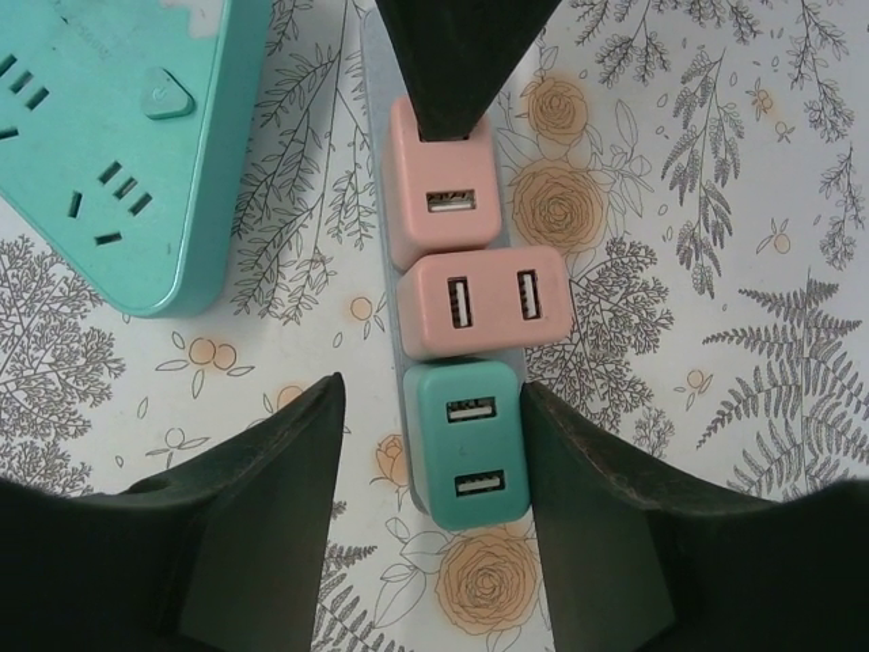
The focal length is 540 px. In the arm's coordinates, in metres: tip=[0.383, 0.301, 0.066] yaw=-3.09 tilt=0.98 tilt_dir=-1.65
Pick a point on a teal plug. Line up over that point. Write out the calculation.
Teal plug: at (469, 442)
Where the gripper would land: (430, 392)
Offset right in the picture ≈ 0.006 m
Offset up in the picture ≈ -0.011 m
Picture right, in the arm's axes = (cos(yaw), sin(yaw)) = (cos(-3.09), sin(-3.09)) = (-0.999, -0.052)
Picture up, in the arm's axes = (-sin(yaw), cos(yaw)) = (0.052, -0.999)
Move = offset right × picture right + offset up × picture up = 0.006 × (-0.999, -0.052) + (-0.011) × (0.052, -0.999) = (-0.007, 0.011) m
New position = tip + move = (0.383, 0.301) + (-0.007, 0.011) = (0.376, 0.312) m
Length of the move = √((-0.007)² + 0.011²) = 0.013 m
Lined up before the move (within 0.02 m)? 0.013 < 0.02, so yes
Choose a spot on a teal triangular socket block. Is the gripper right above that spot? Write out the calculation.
Teal triangular socket block: at (122, 136)
Where the gripper would land: (430, 392)
Offset right in the picture ≈ -0.089 m
Offset up in the picture ≈ 0.075 m
Picture right, in the arm's axes = (cos(yaw), sin(yaw)) = (cos(-3.09), sin(-3.09)) = (-0.999, -0.052)
Picture up, in the arm's axes = (-sin(yaw), cos(yaw)) = (0.052, -0.999)
Move = offset right × picture right + offset up × picture up = -0.089 × (-0.999, -0.052) + 0.075 × (0.052, -0.999) = (0.093, -0.070) m
New position = tip + move = (0.383, 0.301) + (0.093, -0.070) = (0.476, 0.231) m
Length of the move = √(0.093² + (-0.070)²) = 0.116 m
Lined up (within 0.02 m)? 0.116 ≥ 0.02, so no
